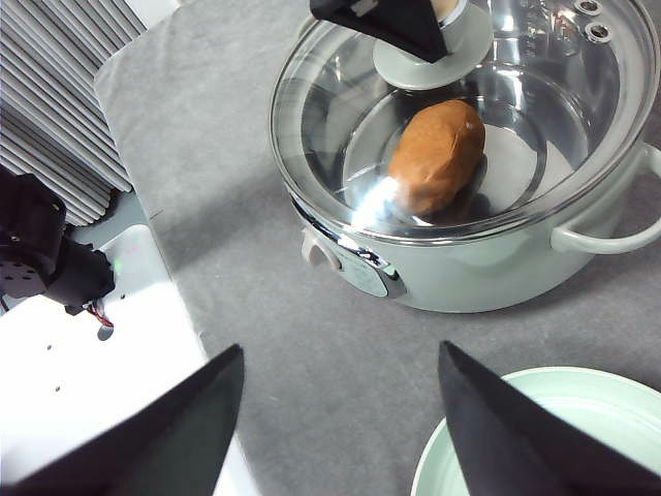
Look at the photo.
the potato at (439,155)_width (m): 0.065
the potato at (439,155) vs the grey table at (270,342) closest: potato
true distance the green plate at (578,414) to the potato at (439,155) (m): 0.196
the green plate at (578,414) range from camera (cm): 31.2
